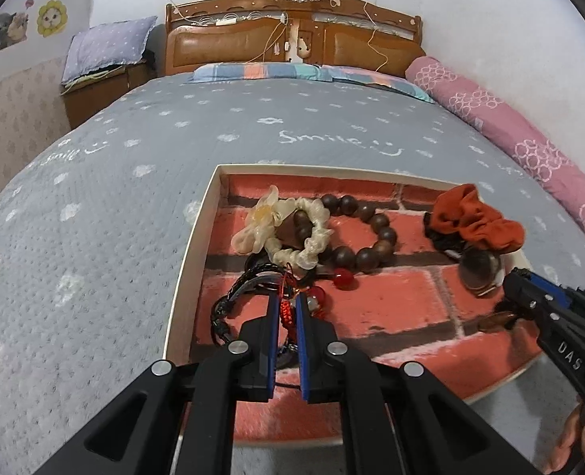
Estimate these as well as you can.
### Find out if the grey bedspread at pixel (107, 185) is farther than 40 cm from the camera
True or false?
false

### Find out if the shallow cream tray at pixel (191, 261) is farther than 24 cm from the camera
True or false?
false

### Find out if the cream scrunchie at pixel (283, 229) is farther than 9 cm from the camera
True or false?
true

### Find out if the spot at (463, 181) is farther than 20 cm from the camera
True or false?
true

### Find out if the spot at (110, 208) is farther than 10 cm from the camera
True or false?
true

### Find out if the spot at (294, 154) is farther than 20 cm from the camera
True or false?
true

